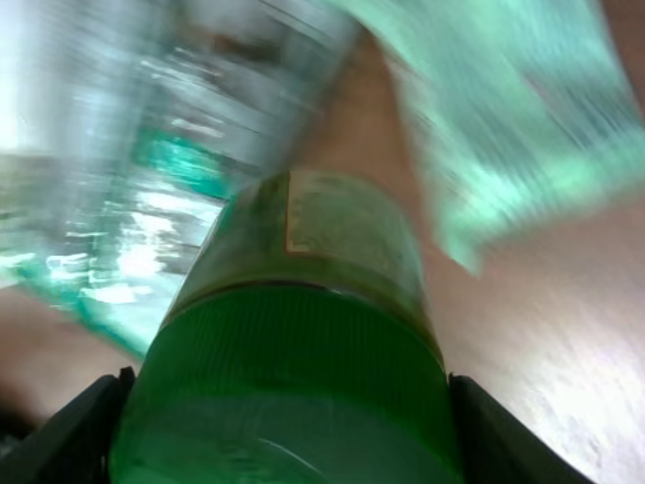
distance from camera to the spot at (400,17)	0.183 metres
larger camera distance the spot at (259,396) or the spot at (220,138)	the spot at (220,138)
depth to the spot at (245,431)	0.066 metres
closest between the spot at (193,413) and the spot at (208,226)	the spot at (193,413)
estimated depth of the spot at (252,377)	0.067 metres
